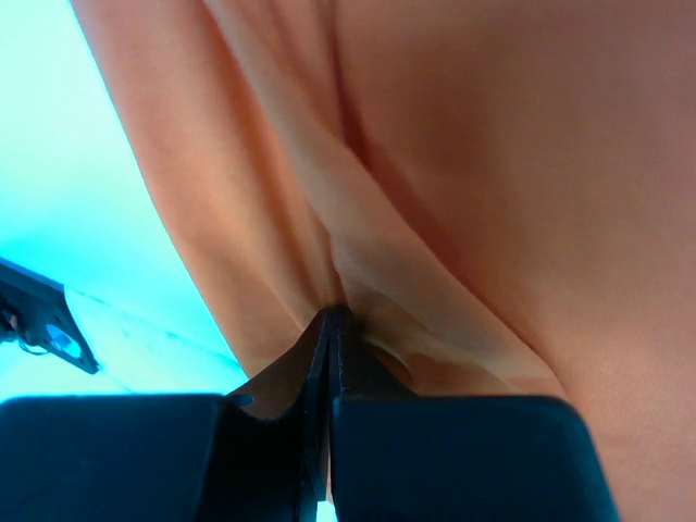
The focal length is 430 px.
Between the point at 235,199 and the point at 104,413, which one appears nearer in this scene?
the point at 104,413

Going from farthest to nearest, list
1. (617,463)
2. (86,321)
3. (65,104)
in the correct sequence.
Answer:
(86,321) → (65,104) → (617,463)

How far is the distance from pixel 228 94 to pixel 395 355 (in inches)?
3.66

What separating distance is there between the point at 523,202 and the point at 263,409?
72 millimetres

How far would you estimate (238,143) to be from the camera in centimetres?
12.2

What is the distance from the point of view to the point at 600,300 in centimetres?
10.2

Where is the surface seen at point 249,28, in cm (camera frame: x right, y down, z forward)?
(-2.4, -5.7, 10.3)

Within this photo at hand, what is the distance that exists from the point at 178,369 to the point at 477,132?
0.208m

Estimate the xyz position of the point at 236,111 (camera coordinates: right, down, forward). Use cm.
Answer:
(-3.2, -4.2, 11.9)

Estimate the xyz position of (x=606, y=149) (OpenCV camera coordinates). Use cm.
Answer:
(5.1, -2.3, 8.5)

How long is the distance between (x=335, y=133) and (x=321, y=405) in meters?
0.068

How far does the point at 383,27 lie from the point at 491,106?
2.9 centimetres

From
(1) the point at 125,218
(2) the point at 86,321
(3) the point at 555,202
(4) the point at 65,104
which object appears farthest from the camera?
(2) the point at 86,321

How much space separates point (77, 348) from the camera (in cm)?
28.0

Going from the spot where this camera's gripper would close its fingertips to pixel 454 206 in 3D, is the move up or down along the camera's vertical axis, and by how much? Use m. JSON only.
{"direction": "up", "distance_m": 0.034}

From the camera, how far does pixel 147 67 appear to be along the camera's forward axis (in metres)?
0.123

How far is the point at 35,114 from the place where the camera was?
0.534 ft

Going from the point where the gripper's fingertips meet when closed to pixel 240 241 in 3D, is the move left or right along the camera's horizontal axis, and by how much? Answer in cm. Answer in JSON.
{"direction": "left", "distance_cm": 3.2}

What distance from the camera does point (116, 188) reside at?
0.543ft

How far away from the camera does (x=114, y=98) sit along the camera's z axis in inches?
5.30

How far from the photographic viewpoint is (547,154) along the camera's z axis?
3.57 inches

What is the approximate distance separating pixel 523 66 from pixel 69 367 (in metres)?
0.376

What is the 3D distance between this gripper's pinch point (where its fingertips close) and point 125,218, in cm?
9.8

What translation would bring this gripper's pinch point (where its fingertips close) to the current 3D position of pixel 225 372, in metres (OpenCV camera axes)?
(-0.057, 0.035, 0.064)

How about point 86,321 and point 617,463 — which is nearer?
point 617,463

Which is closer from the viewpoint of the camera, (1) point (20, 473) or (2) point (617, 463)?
(1) point (20, 473)

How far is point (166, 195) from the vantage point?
0.484 feet
